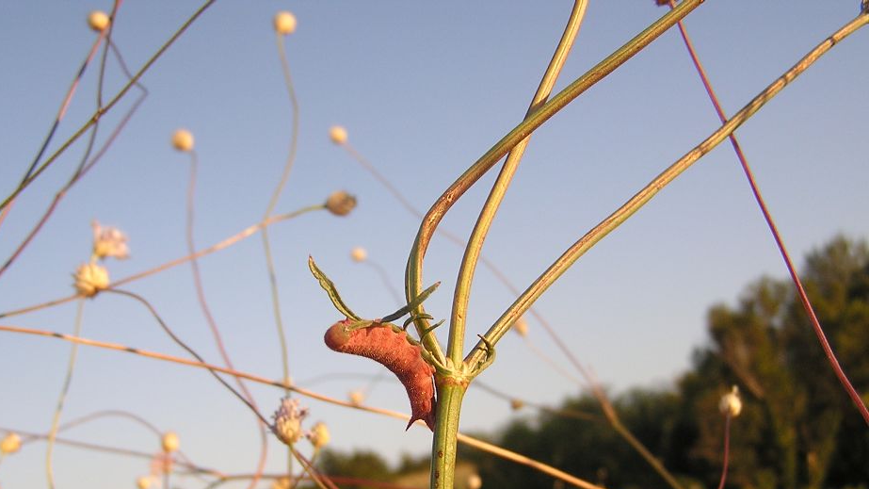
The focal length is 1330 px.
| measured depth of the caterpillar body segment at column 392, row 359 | 35 centimetres |
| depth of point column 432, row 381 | 36 centimetres |
